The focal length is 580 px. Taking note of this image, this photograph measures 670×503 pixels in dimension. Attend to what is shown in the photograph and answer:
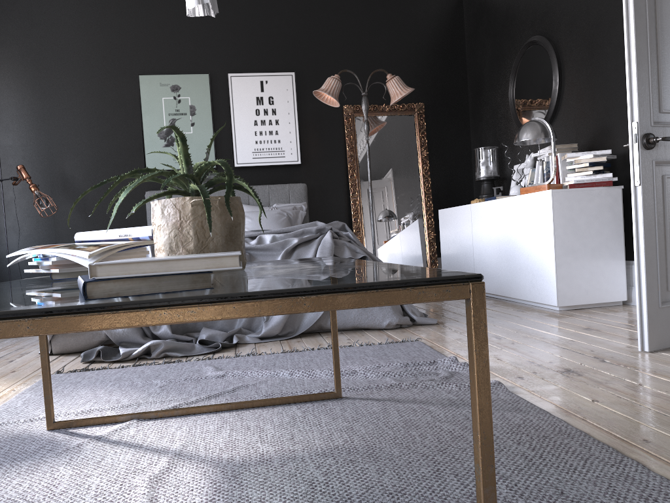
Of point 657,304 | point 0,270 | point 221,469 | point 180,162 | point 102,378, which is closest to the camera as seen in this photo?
point 180,162

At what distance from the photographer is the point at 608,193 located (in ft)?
13.8

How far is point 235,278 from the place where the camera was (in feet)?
3.85

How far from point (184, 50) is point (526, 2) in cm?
366

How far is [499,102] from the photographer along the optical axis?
6275 millimetres

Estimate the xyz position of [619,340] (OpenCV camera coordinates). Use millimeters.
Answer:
(1508, 408, 3070)

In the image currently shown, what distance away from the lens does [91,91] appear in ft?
20.9

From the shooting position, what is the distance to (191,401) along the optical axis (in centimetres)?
235

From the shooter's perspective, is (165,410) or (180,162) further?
(165,410)

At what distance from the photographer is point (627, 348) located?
2.87 m

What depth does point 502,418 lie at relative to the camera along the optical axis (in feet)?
6.26

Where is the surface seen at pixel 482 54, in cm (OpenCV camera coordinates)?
(168, -238, 661)

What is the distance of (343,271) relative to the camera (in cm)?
115

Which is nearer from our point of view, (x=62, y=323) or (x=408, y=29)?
(x=62, y=323)

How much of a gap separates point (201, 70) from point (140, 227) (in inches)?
211

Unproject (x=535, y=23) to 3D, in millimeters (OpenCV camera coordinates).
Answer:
(1879, -2239, 5436)

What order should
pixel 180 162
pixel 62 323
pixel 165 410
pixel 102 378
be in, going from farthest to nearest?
pixel 102 378, pixel 165 410, pixel 180 162, pixel 62 323

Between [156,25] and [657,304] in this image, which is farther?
[156,25]

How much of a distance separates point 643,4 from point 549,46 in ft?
8.55

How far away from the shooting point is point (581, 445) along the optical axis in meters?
1.63

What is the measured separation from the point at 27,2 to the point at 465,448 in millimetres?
6765

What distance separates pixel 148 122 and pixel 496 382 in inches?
211

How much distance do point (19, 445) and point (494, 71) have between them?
5869mm
